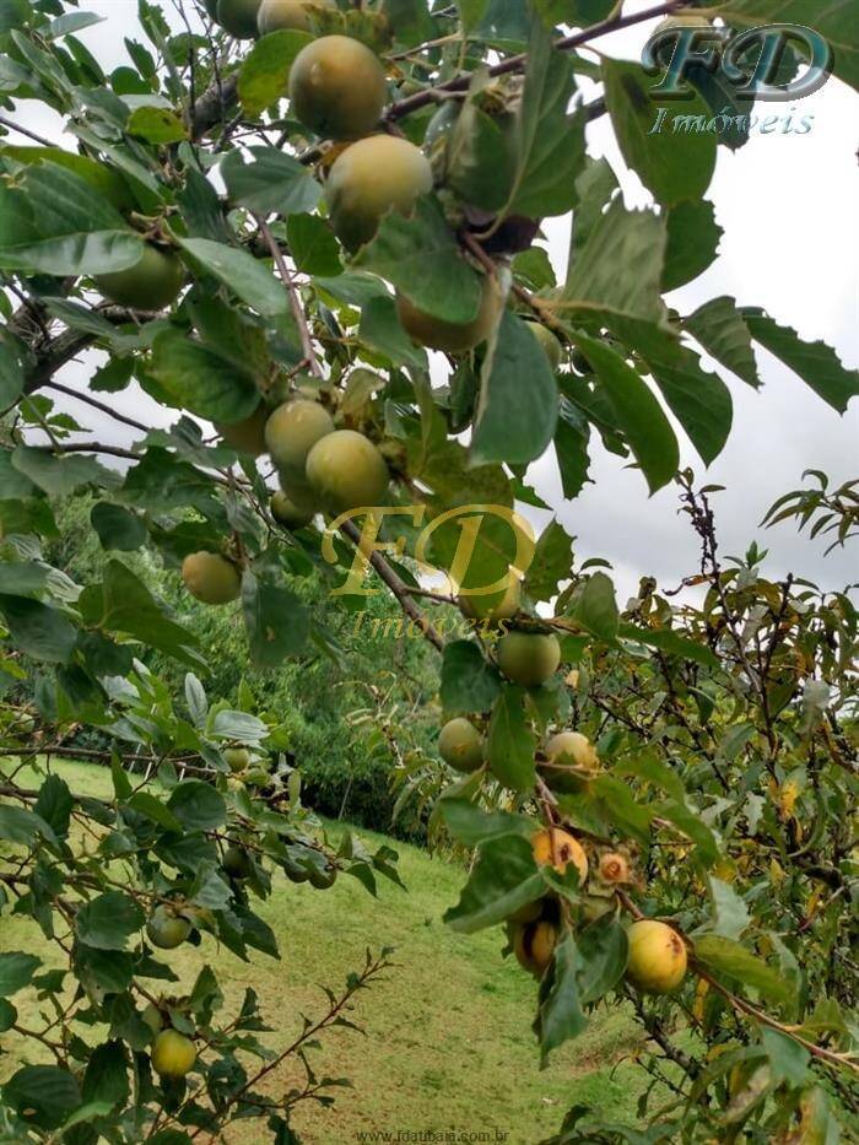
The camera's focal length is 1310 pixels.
gripper aperture needed for the unripe green fruit at (374, 185), in inches? -> 2.4
Find the distance between the unripe green fruit at (374, 185) and the camera. (Unit: inches) -> 27.4
Looking at this photo, what's the depth of the green leaf at (547, 133), in inches? -> 24.8
Let me check the distance from the green leaf at (547, 133) to the tree leaf at (512, 400). (Unit: inches) -> 5.1
